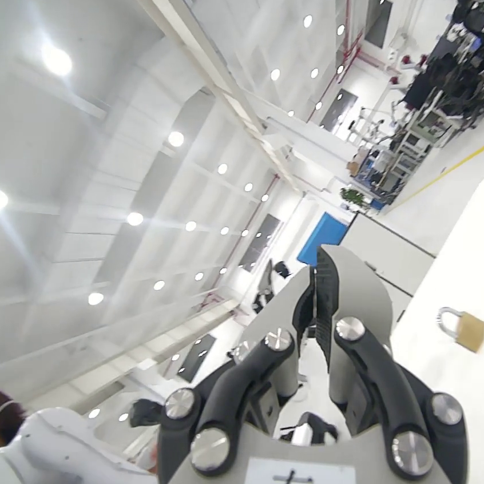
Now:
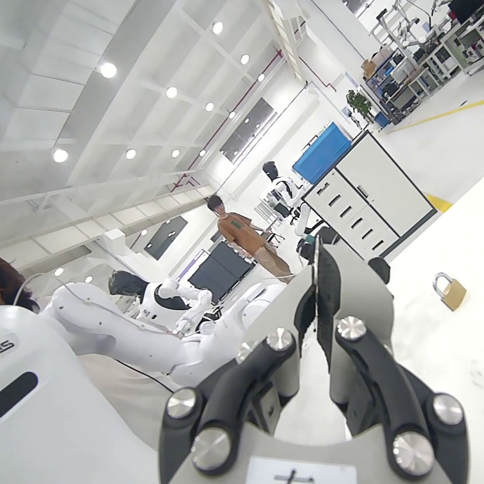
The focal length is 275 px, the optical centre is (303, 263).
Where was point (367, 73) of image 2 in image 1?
[353, 171]
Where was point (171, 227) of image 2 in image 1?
[201, 346]
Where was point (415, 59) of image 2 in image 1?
[390, 149]
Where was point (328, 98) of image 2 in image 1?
[325, 199]
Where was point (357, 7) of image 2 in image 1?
[332, 127]
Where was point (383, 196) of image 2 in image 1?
[391, 266]
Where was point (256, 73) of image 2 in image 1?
[260, 195]
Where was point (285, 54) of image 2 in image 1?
[281, 175]
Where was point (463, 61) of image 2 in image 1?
[431, 138]
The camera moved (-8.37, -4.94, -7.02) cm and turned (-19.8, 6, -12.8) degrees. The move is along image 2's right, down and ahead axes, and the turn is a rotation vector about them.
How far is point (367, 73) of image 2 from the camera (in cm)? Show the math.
In image 1: (353, 171)
Lens distortion: small
With the camera's turn undone = (353, 171) rotated by (19.8, -6, 12.8) degrees = (365, 64)
Shift in y = 64 - 73 = -9 px, too small to triangulate
Estimated depth ≈ 501.7 cm
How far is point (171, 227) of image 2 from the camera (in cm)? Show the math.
In image 1: (201, 346)
Lens distortion: small
With the camera's turn undone = (201, 346) rotated by (19.8, -6, 12.8) degrees = (165, 223)
Shift in x = 165 - 171 = -6 px, too small to triangulate
Estimated depth ≈ 611.2 cm
